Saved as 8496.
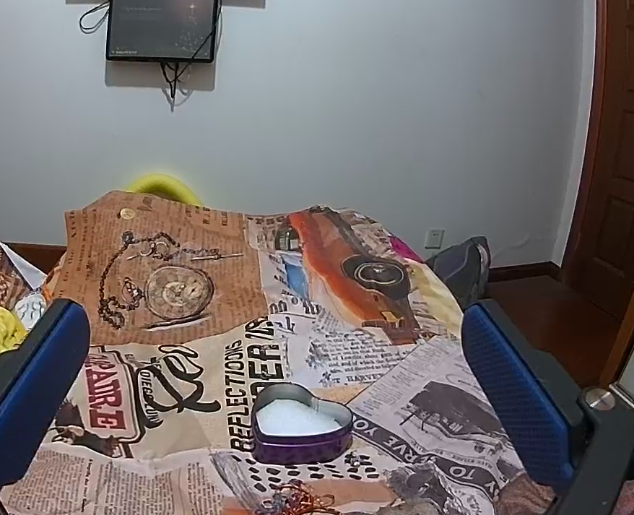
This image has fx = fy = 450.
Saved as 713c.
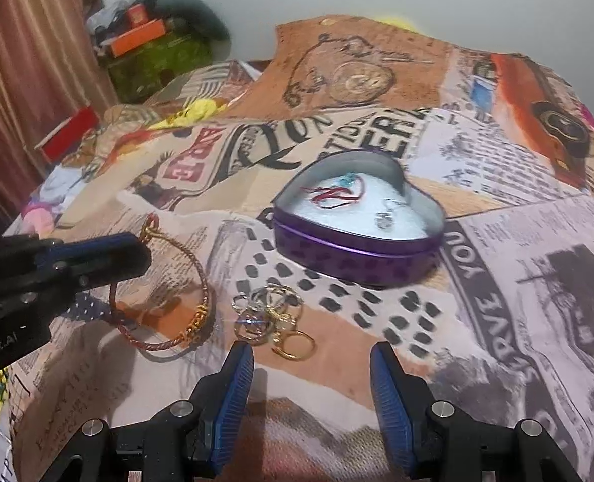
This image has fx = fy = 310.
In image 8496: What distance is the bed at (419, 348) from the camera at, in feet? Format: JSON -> {"estimate_ft": 2.0}
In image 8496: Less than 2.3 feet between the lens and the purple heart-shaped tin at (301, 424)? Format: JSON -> {"estimate": true}
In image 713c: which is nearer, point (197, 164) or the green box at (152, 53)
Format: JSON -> {"estimate": "point (197, 164)"}
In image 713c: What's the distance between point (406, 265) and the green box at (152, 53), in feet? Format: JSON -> {"estimate_ft": 5.3}
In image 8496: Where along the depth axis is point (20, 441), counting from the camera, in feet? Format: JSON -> {"estimate_ft": 0.2}
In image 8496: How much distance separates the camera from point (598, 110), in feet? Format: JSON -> {"estimate_ft": 6.0}
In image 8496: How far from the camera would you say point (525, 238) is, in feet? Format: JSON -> {"estimate_ft": 7.2}
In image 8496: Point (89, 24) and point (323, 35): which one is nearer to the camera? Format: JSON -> {"estimate": "point (89, 24)"}
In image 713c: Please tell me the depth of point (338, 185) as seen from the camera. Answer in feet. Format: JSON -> {"estimate_ft": 0.7}
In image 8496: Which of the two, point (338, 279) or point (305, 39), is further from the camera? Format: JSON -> {"estimate": "point (305, 39)"}
